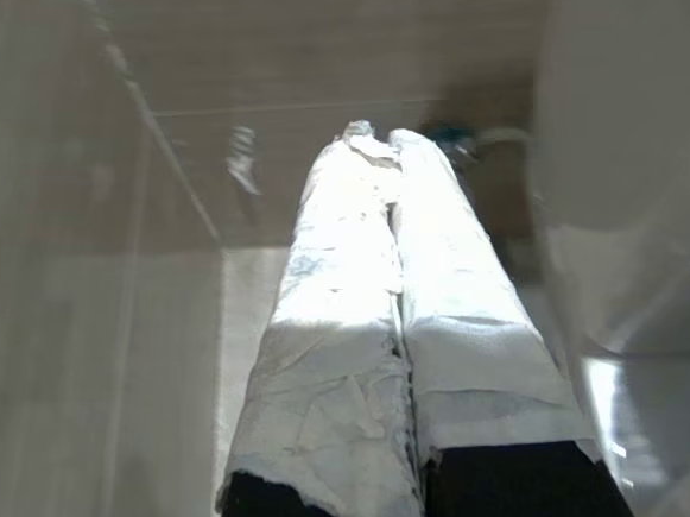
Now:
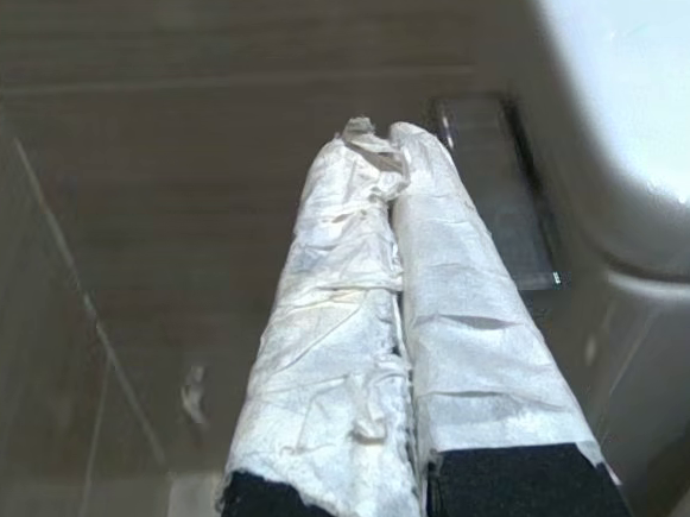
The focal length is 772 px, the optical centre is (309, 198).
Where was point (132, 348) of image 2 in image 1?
[173, 113]
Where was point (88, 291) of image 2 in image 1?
[117, 45]
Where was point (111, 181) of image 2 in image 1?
out of view
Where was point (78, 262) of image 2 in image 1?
[102, 8]
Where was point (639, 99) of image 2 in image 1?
out of view
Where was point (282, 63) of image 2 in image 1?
out of view
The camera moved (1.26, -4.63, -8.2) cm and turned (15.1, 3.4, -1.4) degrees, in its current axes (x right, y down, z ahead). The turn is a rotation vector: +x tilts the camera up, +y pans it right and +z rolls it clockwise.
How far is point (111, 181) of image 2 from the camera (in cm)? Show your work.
Same point in image 1: out of view, so can't triangulate
Estimated depth ~ 56.2 cm
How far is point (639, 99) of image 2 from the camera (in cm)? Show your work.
Same point in image 1: out of view, so can't triangulate
Estimated depth ~ 20.2 cm
